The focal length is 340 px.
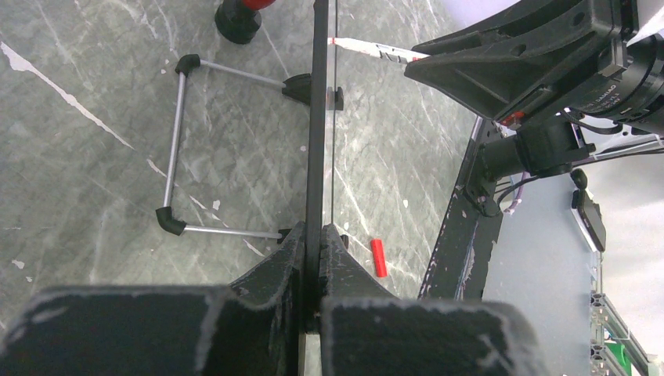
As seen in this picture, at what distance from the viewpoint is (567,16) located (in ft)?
0.619

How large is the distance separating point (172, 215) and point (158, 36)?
0.153 metres

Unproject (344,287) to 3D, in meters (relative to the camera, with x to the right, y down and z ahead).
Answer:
(0.003, 0.023, 0.079)

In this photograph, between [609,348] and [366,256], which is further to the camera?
[609,348]

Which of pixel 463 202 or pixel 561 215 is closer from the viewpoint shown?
pixel 463 202

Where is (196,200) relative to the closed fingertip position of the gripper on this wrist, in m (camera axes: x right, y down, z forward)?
(-0.102, -0.009, 0.124)

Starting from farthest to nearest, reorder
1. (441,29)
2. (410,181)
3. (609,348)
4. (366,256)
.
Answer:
(609,348) → (441,29) → (410,181) → (366,256)

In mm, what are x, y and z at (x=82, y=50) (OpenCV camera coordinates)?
(-183, -103, 246)

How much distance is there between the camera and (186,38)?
29.8 centimetres

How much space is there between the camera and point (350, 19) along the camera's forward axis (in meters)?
0.445

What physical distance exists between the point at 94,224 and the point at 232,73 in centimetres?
17.5

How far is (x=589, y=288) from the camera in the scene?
2.460 feet

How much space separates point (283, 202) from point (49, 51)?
206mm

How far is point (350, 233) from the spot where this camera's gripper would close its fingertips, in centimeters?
21.8

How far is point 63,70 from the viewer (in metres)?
0.236

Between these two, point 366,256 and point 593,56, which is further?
point 366,256

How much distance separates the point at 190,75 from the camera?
29.3cm

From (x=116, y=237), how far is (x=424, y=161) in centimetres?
37.6

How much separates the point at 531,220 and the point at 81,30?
71.4 cm

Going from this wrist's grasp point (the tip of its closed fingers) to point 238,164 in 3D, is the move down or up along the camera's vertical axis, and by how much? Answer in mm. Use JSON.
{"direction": "up", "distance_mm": 41}

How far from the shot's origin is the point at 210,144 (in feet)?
0.952

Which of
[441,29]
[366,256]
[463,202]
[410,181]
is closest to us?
[366,256]

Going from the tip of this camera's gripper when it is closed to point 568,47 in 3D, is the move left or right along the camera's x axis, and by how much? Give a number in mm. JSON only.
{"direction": "right", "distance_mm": 143}

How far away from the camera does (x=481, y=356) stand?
0.030 meters

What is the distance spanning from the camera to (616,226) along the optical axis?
2.913 feet

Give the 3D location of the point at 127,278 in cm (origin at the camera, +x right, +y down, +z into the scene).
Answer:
(-14.1, 6.1, 23.2)

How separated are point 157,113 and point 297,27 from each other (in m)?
0.197
